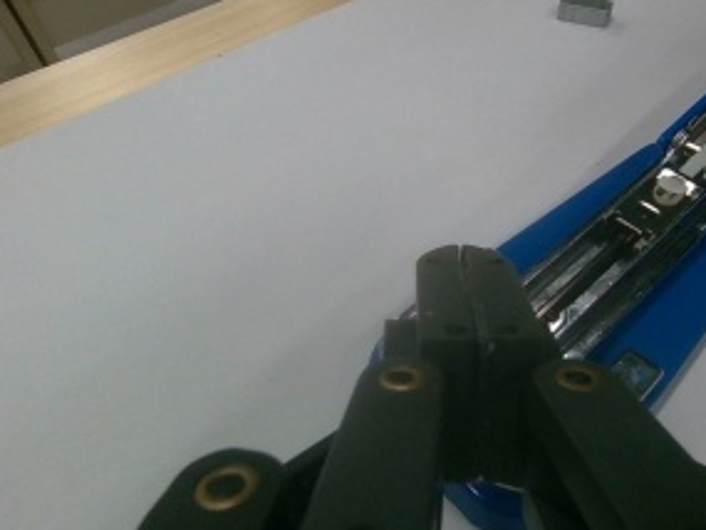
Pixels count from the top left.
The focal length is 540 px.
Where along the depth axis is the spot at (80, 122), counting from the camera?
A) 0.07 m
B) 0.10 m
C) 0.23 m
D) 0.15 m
C
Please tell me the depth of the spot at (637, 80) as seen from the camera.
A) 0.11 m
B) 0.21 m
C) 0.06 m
B
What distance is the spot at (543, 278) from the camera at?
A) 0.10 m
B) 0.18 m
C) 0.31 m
A
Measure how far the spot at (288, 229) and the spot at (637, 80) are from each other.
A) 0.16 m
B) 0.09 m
A
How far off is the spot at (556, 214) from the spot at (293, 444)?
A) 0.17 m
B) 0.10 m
B
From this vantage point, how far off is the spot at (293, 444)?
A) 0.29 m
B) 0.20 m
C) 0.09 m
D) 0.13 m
D
